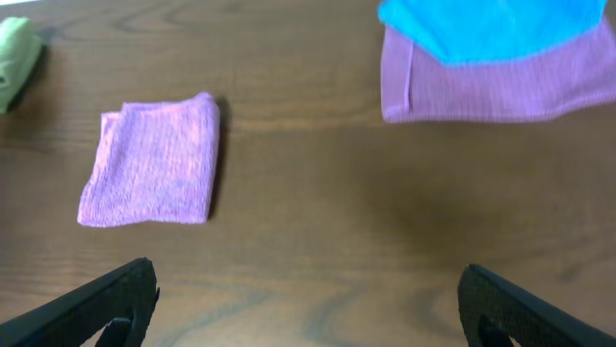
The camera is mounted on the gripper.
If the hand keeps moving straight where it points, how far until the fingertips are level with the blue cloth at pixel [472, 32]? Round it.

0.33 m ahead.

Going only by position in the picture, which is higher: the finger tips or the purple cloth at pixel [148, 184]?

In the picture, the purple cloth at pixel [148, 184] appears higher than the finger tips.

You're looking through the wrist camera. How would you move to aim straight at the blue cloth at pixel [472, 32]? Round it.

0.20 m to the right and 0.07 m up, roughly.

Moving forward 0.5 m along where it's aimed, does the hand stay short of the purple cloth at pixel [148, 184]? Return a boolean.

False

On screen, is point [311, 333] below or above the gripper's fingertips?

In the picture, point [311, 333] is below the gripper's fingertips.

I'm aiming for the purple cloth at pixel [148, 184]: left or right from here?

From what I can see, left.

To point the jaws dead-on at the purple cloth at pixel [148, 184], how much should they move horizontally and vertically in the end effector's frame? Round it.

The in-plane displacement from the gripper axis to the purple cloth at pixel [148, 184] amounts to 0.18 m to the left and 0.09 m down.

